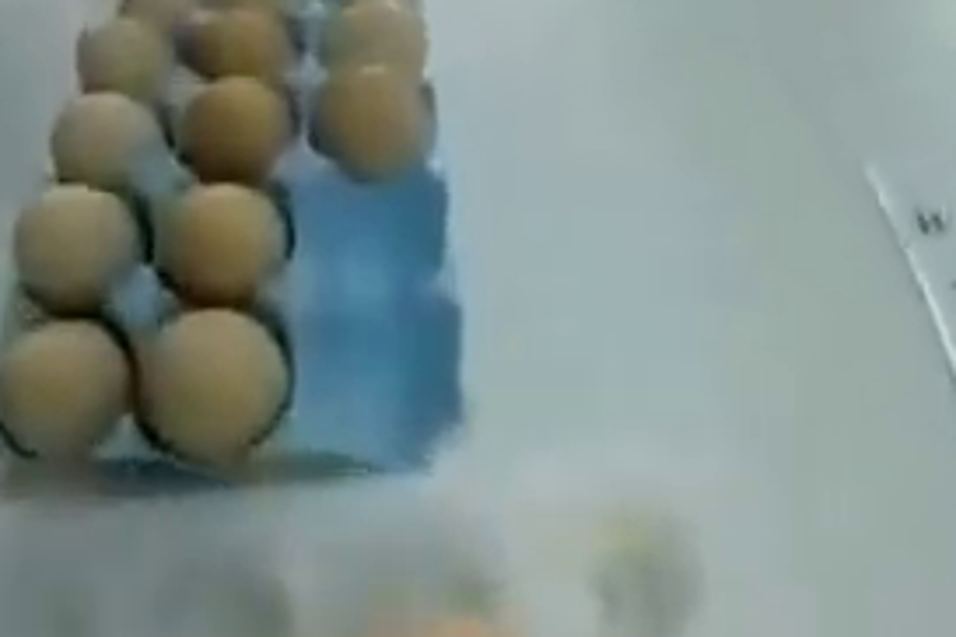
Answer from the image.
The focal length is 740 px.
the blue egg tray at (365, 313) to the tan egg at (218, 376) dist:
2 in
